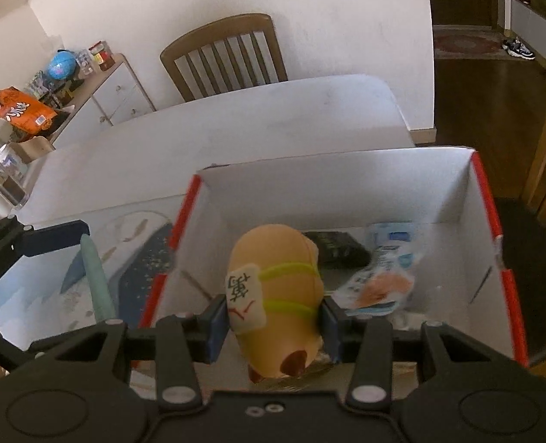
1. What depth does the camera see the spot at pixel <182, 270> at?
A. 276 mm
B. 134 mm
A. 276 mm
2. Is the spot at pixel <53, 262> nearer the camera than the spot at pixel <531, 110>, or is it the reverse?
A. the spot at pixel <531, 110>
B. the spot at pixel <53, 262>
B. the spot at pixel <53, 262>
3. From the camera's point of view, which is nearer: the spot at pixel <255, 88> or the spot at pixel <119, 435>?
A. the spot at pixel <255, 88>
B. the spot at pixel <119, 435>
B. the spot at pixel <119, 435>
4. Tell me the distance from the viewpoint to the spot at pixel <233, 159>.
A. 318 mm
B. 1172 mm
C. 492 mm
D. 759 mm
C. 492 mm
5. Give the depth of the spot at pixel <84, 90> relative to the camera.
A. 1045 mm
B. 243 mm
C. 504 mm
A. 1045 mm
